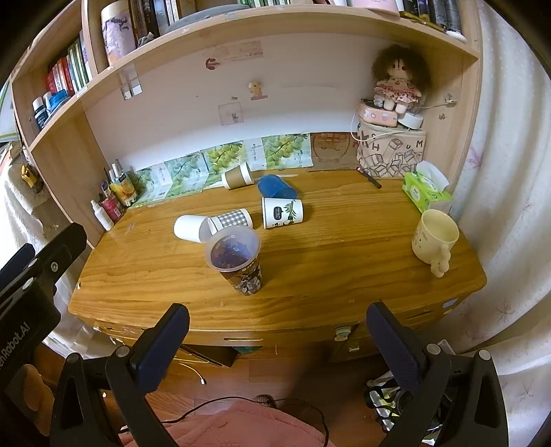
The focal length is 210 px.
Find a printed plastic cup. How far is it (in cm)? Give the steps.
Location: (190, 227)
Edge pixels: (191, 241), (194, 215)
Span in the image = sqrt((194 - 191)**2 + (241 - 215)**2) = 26 px
Actual span ~ 5.9 cm
Distance from the camera = focal length * actual span / span in the image = 210 * 5.9 / 26 = 47.7 cm
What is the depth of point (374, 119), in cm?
46.4
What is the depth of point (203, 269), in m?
0.433
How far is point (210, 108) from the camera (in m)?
0.525
